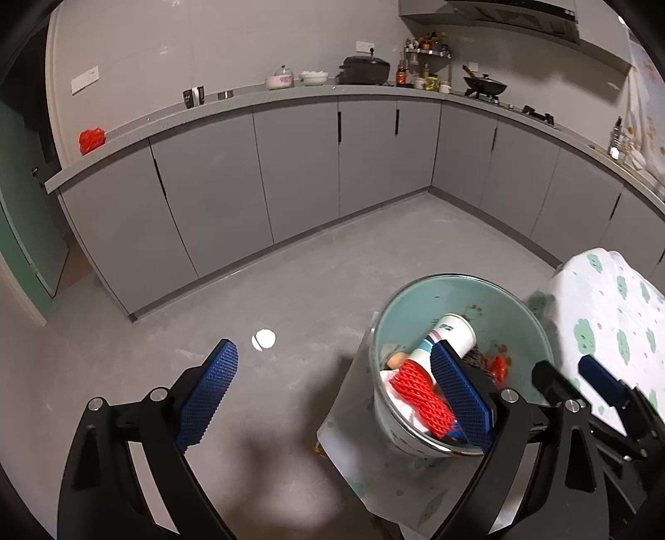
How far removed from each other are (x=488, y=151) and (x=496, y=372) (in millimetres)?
1461

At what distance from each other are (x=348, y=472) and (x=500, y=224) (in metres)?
1.64

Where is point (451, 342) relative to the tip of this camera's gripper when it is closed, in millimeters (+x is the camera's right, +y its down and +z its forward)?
(148, 51, 159)

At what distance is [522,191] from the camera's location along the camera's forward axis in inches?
45.04

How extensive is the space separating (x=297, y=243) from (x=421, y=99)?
112.3 cm

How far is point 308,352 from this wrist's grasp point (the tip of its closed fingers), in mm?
805

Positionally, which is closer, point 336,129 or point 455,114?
point 336,129

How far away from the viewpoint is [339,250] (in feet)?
4.29

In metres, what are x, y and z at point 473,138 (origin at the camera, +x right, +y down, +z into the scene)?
(0.863, -0.833, 1.250)

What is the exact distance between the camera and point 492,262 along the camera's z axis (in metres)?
1.22

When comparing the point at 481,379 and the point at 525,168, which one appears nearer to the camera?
the point at 481,379

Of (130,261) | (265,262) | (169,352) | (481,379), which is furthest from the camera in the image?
(265,262)

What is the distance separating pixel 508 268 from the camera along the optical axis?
3.897 ft

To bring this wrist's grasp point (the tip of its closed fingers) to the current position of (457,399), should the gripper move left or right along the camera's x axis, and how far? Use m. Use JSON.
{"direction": "right", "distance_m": 0.047}

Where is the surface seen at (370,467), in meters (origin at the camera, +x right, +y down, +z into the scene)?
(0.058, 0.303, 0.315)

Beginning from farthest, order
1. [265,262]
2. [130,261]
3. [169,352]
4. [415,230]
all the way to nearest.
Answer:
[415,230], [265,262], [169,352], [130,261]

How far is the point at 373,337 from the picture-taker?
242 millimetres

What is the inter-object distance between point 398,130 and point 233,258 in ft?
3.60

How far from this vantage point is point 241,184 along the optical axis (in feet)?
3.04

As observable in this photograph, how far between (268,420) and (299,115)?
112.0cm

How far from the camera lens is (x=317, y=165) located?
108.9 centimetres

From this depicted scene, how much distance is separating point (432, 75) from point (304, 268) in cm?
195.1

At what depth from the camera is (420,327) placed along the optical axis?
352 mm

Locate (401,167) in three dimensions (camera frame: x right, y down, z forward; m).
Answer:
(0.412, -0.644, 1.422)

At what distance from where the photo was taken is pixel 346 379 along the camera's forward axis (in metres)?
0.45

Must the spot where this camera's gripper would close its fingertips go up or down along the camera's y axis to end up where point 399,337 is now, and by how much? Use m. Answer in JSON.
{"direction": "down", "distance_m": 0.056}
